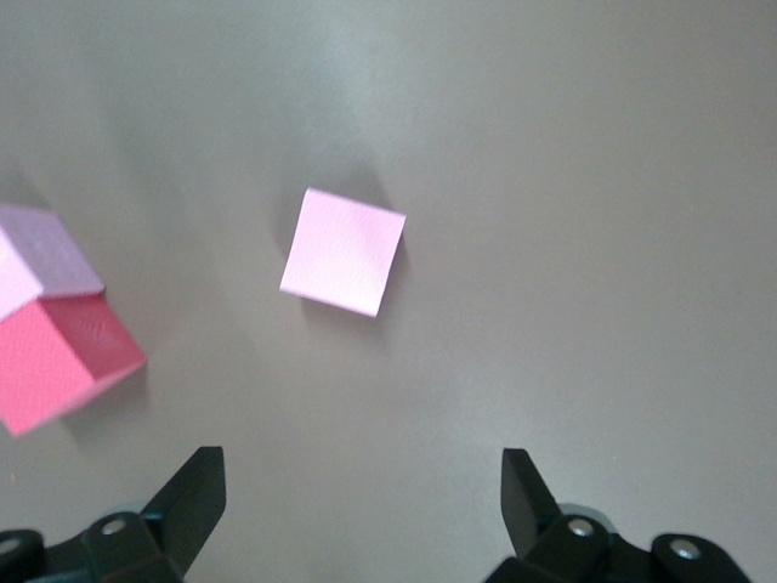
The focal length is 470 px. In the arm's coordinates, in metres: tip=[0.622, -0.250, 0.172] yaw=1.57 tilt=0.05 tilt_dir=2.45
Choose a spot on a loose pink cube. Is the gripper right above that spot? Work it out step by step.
Loose pink cube: pixel (345, 252)
Where the gripper would land: (370, 370)
Gap right in the picture ≈ -0.012 m
Gap up in the picture ≈ 0.084 m
Picture right, in the arm's axes = (cos(yaw), sin(yaw)) = (cos(1.57), sin(1.57)) = (0.001, 1.000)
Picture up, in the arm's axes = (-sin(yaw), cos(yaw)) = (-1.000, 0.001)
Move = gap right × picture right + gap up × picture up = -0.012 × (0.001, 1.000) + 0.084 × (-1.000, 0.001) = (-0.084, -0.012) m
New position = tip + move = (0.622, -0.250) + (-0.084, -0.012) = (0.538, -0.262) m
Length of the move = √((-0.084)² + (-0.012)²) = 0.085 m
Lined up (within 0.02 m)? 0.085 ≥ 0.02, so no
